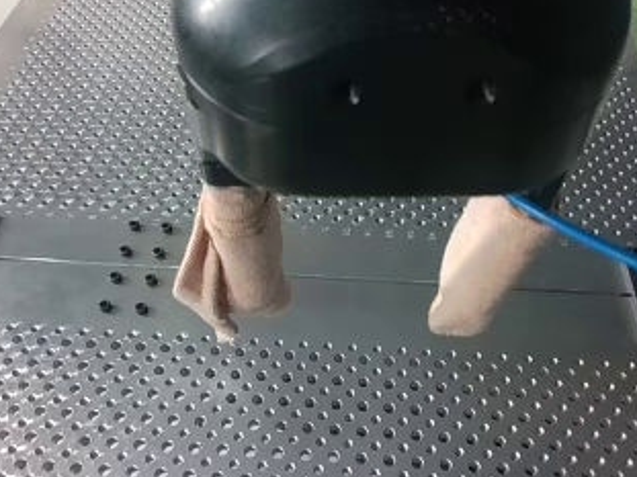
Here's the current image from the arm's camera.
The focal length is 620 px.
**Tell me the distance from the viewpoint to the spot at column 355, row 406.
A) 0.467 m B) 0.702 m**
A

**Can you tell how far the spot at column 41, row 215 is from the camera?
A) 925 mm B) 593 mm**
B

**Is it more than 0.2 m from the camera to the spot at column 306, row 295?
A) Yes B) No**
A

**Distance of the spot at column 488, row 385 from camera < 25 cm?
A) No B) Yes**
A

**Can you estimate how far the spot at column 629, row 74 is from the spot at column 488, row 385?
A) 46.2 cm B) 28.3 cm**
A

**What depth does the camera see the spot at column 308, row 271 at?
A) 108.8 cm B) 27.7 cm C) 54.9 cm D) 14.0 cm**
C

